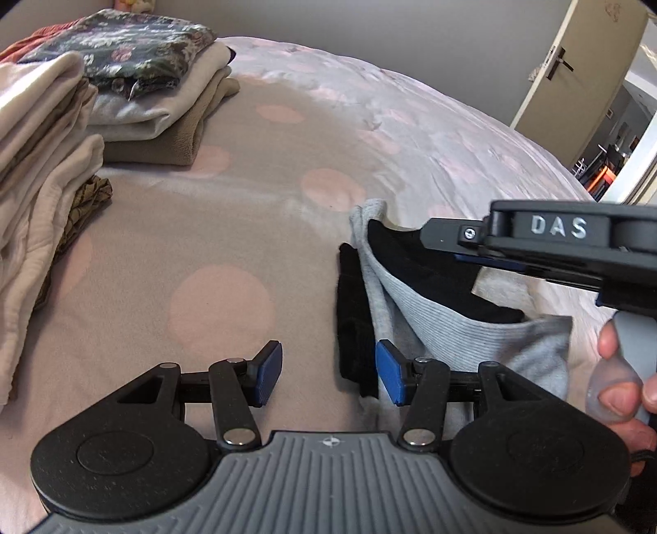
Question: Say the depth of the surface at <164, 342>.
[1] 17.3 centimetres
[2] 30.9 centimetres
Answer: 1

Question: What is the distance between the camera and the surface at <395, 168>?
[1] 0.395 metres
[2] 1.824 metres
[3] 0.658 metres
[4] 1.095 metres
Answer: 1

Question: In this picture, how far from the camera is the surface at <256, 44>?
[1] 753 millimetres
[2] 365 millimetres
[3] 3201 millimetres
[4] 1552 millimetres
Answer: 1

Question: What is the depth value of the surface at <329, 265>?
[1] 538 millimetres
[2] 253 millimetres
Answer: 2

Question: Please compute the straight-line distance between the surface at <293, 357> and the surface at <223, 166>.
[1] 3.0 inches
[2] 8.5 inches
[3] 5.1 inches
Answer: 2

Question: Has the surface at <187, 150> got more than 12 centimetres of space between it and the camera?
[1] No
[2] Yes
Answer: 2

